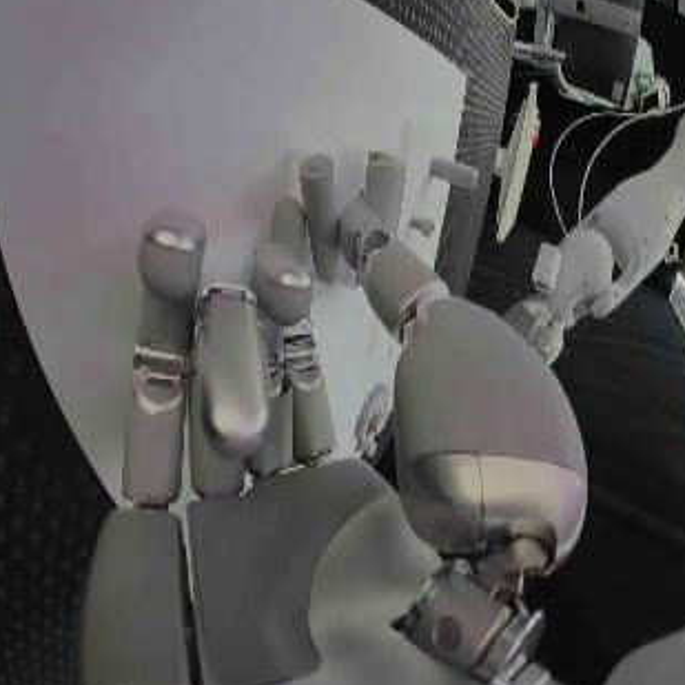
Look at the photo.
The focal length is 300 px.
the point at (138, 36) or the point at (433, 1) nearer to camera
It looks like the point at (138, 36) is nearer.

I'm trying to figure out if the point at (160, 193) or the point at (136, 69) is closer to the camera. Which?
Going with the point at (136, 69).

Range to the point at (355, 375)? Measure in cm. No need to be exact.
Approximately 27 centimeters.

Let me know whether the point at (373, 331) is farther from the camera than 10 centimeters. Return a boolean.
True

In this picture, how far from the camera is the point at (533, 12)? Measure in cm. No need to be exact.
I'd estimate 113 centimeters.

